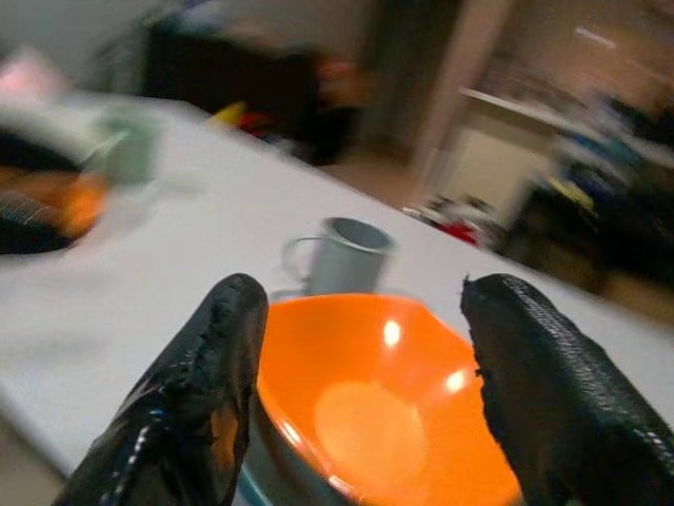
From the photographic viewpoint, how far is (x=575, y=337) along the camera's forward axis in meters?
0.068

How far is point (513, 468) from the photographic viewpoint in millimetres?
80

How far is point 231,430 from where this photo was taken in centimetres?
6.8

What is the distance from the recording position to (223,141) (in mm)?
857

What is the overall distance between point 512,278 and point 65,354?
0.302 metres

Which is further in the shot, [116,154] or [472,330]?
[116,154]

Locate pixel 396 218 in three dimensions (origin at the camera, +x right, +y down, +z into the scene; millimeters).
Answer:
(112, -55, 802)

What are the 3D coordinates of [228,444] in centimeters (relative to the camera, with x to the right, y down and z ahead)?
(-1.7, 3.1, 6.7)

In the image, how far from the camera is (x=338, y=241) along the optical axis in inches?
15.60

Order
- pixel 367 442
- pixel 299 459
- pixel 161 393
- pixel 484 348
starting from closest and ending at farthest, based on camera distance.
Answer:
pixel 161 393 → pixel 484 348 → pixel 299 459 → pixel 367 442

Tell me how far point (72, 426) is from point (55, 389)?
31mm

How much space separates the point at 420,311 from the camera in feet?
1.134

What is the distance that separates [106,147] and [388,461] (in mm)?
479

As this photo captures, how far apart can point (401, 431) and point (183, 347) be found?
27.5cm

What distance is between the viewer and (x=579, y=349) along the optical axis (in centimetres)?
6.5

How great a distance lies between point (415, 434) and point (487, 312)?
248 mm

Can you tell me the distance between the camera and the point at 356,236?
1.506ft

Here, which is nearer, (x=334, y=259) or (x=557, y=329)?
(x=557, y=329)

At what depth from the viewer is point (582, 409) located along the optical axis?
59 millimetres

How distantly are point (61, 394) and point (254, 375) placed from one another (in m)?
0.238

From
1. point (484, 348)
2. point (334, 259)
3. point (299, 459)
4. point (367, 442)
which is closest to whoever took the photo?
point (484, 348)

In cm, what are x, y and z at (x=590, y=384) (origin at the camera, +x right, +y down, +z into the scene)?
(3.6, 1.9, 6.0)

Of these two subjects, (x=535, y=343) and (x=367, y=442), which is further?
(x=367, y=442)
